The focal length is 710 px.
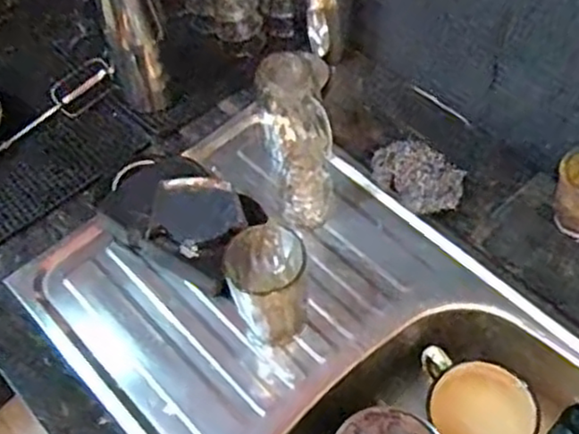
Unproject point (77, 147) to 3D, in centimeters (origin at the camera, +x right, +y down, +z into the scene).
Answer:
(-27.8, -9.0, 92.7)

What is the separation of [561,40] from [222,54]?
1.407ft

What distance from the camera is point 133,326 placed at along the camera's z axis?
757 millimetres

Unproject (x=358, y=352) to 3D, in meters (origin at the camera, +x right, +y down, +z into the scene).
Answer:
(0.070, 0.138, 0.710)

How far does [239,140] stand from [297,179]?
16.1 centimetres

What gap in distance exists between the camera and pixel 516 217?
0.807 metres

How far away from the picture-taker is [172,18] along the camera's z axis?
0.986 metres

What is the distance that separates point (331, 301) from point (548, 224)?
266mm

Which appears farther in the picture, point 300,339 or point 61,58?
point 61,58

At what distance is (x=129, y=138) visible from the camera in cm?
94.1

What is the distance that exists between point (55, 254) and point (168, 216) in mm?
145

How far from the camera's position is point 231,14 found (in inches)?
37.43

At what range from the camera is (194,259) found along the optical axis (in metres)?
0.771

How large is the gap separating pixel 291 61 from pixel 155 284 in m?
0.288

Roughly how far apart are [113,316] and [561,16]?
0.567m

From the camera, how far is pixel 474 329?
779 mm

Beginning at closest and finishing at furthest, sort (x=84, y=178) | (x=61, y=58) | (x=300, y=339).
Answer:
(x=300, y=339) → (x=84, y=178) → (x=61, y=58)

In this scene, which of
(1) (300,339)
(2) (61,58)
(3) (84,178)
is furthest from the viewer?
(2) (61,58)

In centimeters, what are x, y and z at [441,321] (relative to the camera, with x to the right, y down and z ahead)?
(16.8, 11.5, 77.8)

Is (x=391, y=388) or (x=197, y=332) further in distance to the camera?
(x=391, y=388)

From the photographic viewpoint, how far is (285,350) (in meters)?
0.728

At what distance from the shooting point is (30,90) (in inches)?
41.82

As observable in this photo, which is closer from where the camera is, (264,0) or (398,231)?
(398,231)
